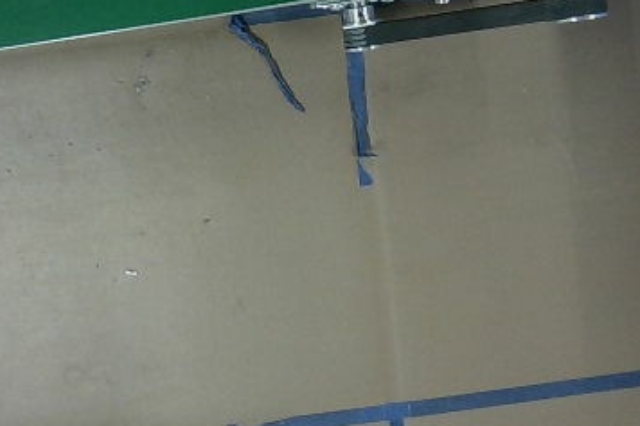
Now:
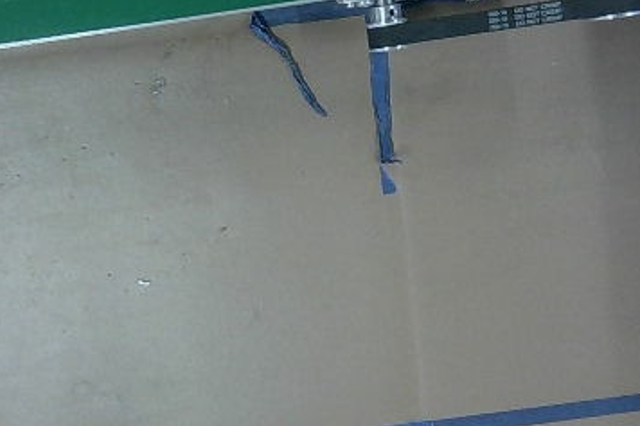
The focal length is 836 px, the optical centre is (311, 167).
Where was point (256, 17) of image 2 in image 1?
[236, 17]
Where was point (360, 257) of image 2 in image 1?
[339, 247]
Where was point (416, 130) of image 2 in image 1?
[391, 124]
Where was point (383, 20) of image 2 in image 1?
[357, 21]
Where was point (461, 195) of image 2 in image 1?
[435, 186]
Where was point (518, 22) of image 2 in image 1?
[487, 23]
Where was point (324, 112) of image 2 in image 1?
[302, 108]
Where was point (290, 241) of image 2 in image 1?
[271, 232]
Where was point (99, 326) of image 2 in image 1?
[89, 314]
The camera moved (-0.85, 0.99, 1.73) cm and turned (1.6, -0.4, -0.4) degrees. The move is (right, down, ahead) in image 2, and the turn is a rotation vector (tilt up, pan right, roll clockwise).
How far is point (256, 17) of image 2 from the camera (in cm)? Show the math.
Match in image 1: (236, 17)
Lens distortion: small
Without the rotation = (236, 17) rotated by (-1.6, 0.4, 0.4) degrees = (243, 41)
Shift in y = 41 − 17 = 24 px
Pixels from centre = 41 − 167 = -126 px
Depth = (focal length × move down − pixels from centre × move ahead) ÷ shift = (836 × 0.99 − (-126) × 1.73) ÷ 24 = (827.64 − (-217.98)) ÷ 24 = 1045.62 ÷ 24 = 43.6 cm
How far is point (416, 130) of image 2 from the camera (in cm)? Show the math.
Match in image 1: (391, 124)
Lens distortion: small
Without the rotation = (391, 124) rotated by (-1.6, 0.4, 0.4) degrees = (397, 148)
Shift in x = 397 − 416 = -19 px
Pixels from centre = 397 − 311 = 86 px
Depth = (focal length × move right − pixels from centre × move ahead) ÷ shift = (836 × (-0.85) − 86 × 1.73) ÷ (-19) = (-710.6 − 148.78) ÷ (-19) = -859.38 ÷ (-19) = 45.2 cm
